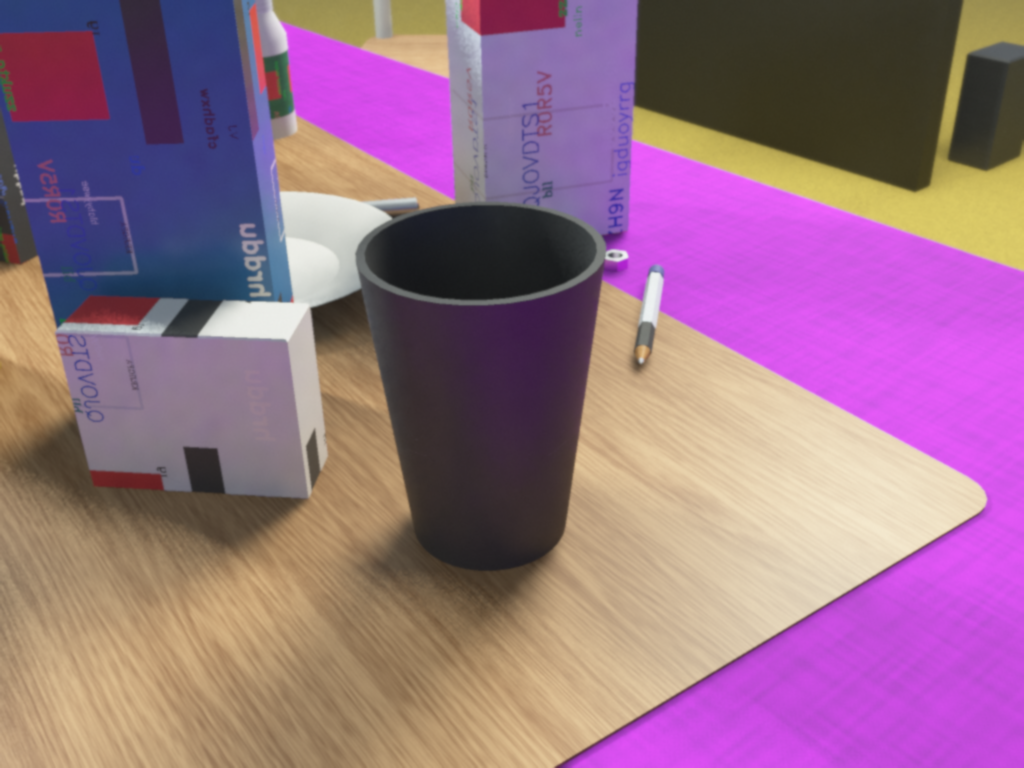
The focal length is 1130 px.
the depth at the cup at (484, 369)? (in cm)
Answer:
approximately 34.8 centimetres
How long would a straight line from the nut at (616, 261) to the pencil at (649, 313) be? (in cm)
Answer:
approximately 6.8 centimetres
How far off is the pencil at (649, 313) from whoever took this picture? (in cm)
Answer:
approximately 55.2 centimetres
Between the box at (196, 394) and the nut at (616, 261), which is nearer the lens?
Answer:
the box
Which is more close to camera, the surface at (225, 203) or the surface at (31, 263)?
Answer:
the surface at (225, 203)
